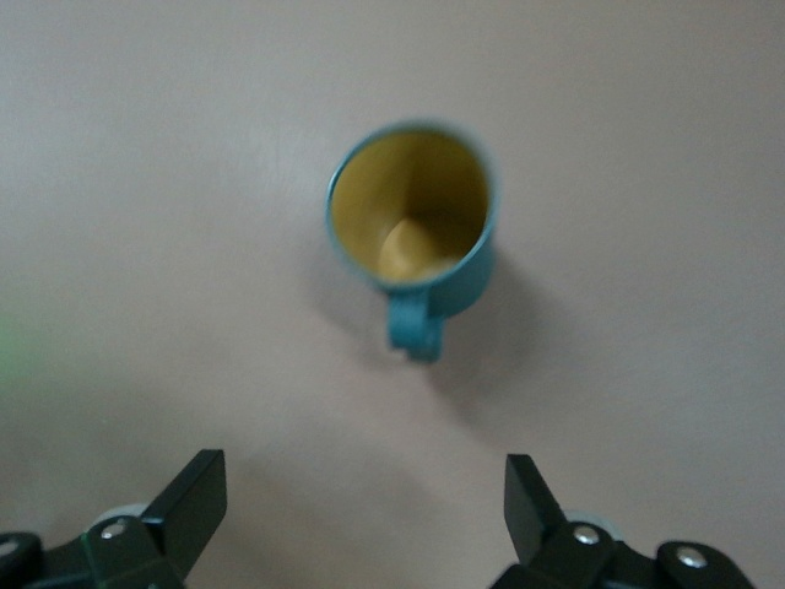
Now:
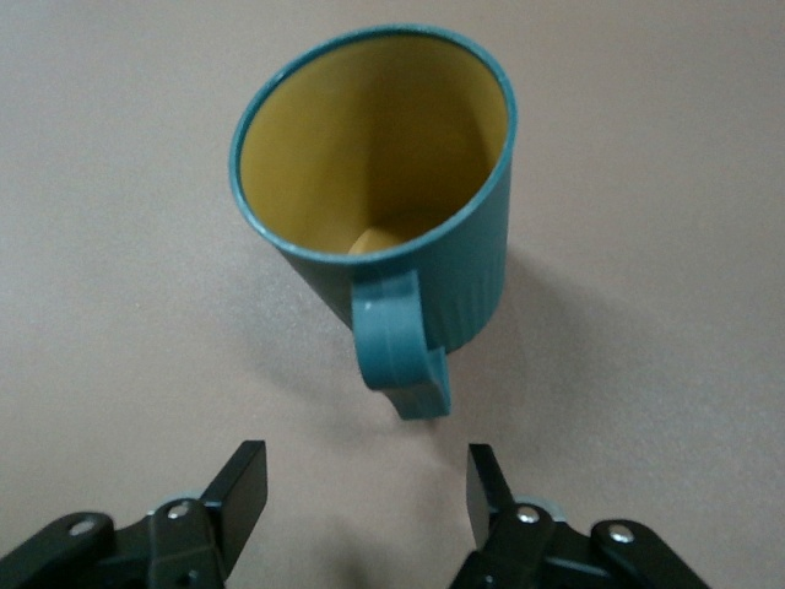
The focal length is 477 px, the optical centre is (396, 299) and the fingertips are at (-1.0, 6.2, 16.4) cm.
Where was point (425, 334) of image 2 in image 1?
[428, 318]
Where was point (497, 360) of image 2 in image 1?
[478, 326]
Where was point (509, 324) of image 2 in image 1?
[489, 305]
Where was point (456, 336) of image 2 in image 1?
[451, 310]
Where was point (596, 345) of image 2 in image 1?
[552, 335]
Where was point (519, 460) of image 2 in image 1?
[479, 393]
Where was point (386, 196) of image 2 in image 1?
[417, 205]
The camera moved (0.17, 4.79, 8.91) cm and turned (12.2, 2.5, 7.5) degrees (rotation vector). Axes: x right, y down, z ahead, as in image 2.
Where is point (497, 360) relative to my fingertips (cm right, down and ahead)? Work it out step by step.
In image 1: (478, 326)
Lens distortion: small
With the camera's turn undone = (478, 326) rotated by (-12.2, -2.5, -7.5) degrees = (469, 420)
Shift in y = 420 - 360 = 60 px
Pixels from centre = 420 - 299 = 121 px
Depth = (focal length · move down - pixels from centre · move ahead) / shift = (477 · 4.79 - 121 · 8.91) / 60 = (2284.83 - 1078.11) / 60 = 1206.72 / 60 = 20.1 cm
Right of the camera = (x - centre x) · depth / focal length = (497 - 396) · 20.1 / 477 = 4.3 cm
Down from the camera = (y - centre y) · depth / focal length = (360 - 299) · 20.1 / 477 = 2.6 cm
From the fingertips = (right, down, depth) - fingertips = (4.3, 2.6, 20.1) - (-1.0, 6.2, 16.4) = (5.3, -3.6, 3.7) cm
Would closing now pinch that exact spot? no
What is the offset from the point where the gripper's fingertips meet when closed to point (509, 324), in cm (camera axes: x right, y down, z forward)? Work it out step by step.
In image 1: (489, 305)
Lens distortion: small
With the camera's turn undone = (489, 305) rotated by (-12.2, -2.5, -7.5) degrees = (476, 396)
Shift in y = 396 - 324 = 72 px
Pixels from centre = 396 - 299 = 97 px
Depth = (focal length · move down - pixels from centre · move ahead) / shift = (477 · 4.79 - 97 · 8.91) / 72 = (2284.83 - 864.27) / 72 = 1420.56 / 72 = 19.7 cm
Right of the camera = (x - centre x) · depth / focal length = (509 - 396) · 19.7 / 477 = 4.7 cm
Down from the camera = (y - centre y) · depth / focal length = (324 - 299) · 19.7 / 477 = 1.0 cm
From the fingertips = (right, down, depth) - fingertips = (4.7, 1.0, 19.7) - (-1.0, 6.2, 16.4) = (5.7, -5.2, 3.3) cm
Would closing now pinch that exact spot? no
